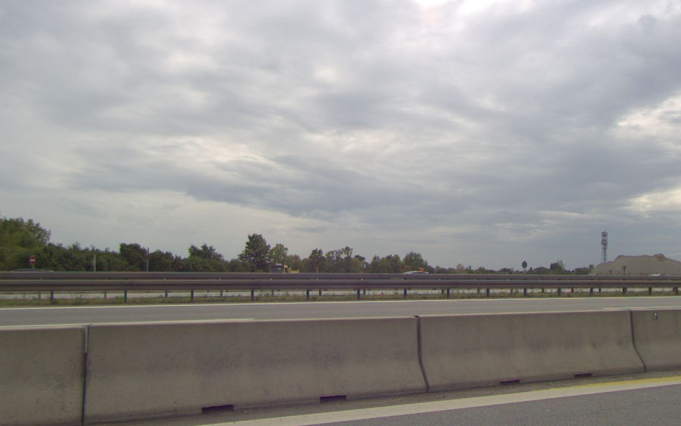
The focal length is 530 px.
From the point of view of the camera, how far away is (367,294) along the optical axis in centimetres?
1988

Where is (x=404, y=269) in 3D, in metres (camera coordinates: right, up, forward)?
(2.81, -2.39, 23.17)

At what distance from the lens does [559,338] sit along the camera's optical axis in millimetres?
6895

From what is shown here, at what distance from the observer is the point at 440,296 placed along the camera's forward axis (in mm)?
19111

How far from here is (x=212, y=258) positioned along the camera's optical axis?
70.3 m

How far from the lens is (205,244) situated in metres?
77.1

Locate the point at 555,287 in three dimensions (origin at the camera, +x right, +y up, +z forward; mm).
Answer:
(9710, -3215, 23569)

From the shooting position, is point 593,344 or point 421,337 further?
point 593,344

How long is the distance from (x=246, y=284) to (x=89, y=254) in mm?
41508

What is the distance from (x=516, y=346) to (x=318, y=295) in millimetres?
12824

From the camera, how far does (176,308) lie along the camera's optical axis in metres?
14.0

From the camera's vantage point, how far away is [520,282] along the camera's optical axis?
73.2 ft

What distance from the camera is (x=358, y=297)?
1814 cm

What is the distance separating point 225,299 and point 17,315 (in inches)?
231

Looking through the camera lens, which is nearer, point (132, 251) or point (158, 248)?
point (132, 251)

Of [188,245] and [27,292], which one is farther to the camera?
[188,245]

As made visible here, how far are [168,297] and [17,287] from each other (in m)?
4.11

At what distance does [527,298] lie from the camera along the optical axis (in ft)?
62.9

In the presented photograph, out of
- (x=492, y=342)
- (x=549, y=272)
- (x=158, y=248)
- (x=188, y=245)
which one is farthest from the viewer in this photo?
(x=188, y=245)

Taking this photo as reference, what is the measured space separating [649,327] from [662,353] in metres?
0.39

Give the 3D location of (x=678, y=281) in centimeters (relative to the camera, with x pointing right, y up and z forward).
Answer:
(1721, -337, 2659)

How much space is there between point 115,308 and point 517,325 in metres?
11.0

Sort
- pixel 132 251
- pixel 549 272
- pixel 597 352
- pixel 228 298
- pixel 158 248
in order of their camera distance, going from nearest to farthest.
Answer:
1. pixel 597 352
2. pixel 228 298
3. pixel 549 272
4. pixel 132 251
5. pixel 158 248
